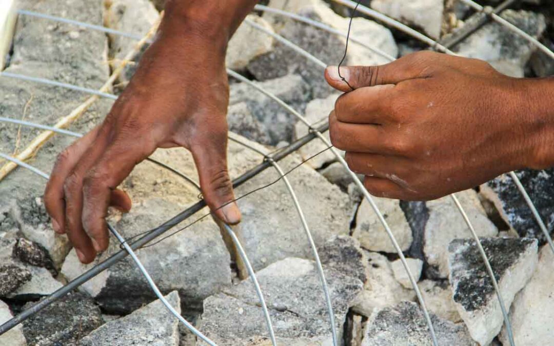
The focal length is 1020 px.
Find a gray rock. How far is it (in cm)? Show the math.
Location: (161, 260)
Opposite edges: (68, 278), (226, 250)
Size in the image = sqrt((226 - 68)**2 + (278 - 250)**2) = 160 px
Physical size ~ 11.9 cm
Distance = focal length * physical size / size in the image = 1020 * 11.9 / 160 = 75.9 cm
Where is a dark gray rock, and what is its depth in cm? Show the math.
Location: (282, 306)
Opposite edges: (202, 322), (361, 288)
Size in the image = sqrt((361 - 202)**2 + (322 - 288)**2) = 163 px
Physical size ~ 11.6 cm
Distance = focal length * physical size / size in the image = 1020 * 11.6 / 163 = 72.6 cm
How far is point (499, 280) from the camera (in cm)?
72.7
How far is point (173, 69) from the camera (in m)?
0.72
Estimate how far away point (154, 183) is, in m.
0.81
